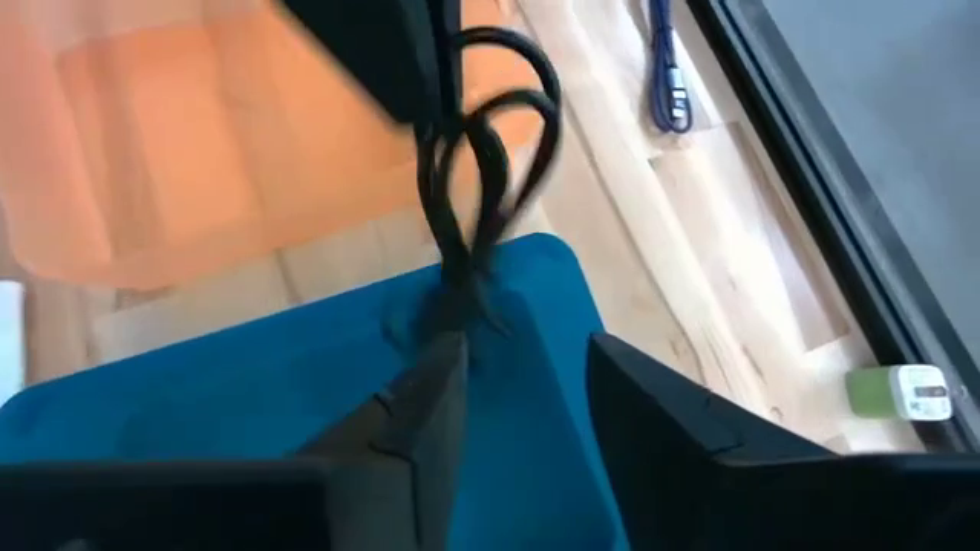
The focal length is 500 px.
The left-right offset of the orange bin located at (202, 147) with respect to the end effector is 18.4 cm to the left.
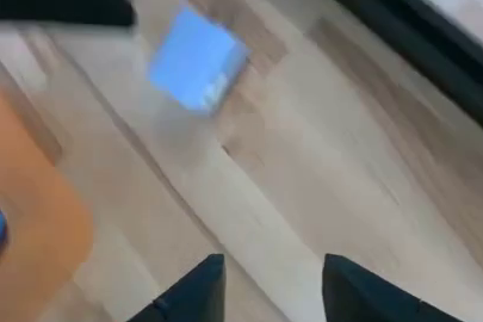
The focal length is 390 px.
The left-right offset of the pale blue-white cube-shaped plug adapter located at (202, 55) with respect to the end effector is 3.3 cm to the left.
